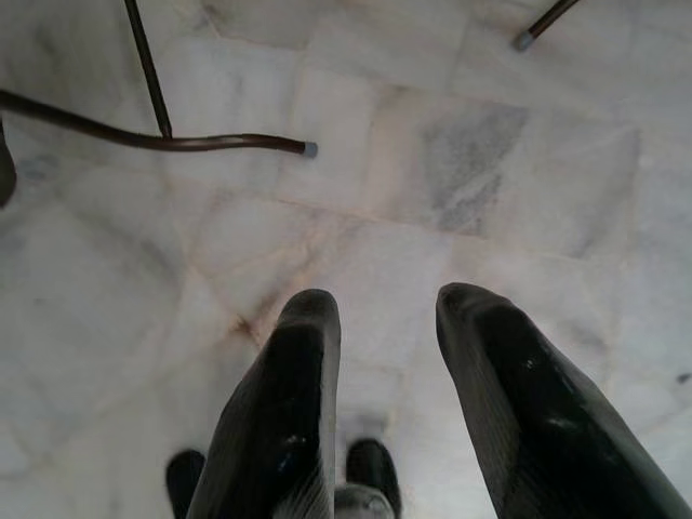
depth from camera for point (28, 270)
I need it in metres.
0.807 metres
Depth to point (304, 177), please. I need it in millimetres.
740 millimetres
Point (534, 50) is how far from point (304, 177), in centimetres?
49.2 centimetres
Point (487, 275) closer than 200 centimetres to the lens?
yes
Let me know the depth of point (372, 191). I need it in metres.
0.721 metres
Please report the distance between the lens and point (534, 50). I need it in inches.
31.5 inches
